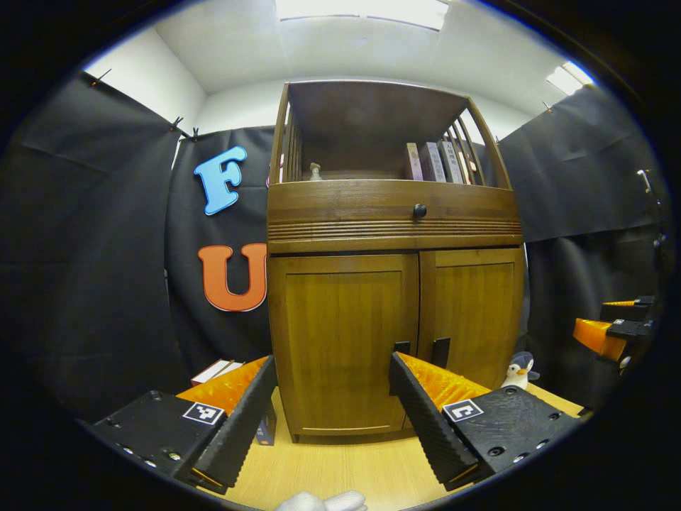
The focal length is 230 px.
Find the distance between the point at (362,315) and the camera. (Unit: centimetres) That's 37 centimetres.
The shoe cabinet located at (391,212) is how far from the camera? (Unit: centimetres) About 37 centimetres.
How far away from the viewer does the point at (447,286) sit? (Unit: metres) Looks like 0.38 metres.
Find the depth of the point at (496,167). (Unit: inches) About 17 inches from the camera.
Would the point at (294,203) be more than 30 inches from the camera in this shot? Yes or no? no
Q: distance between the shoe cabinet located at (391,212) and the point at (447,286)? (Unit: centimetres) Roughly 18 centimetres.
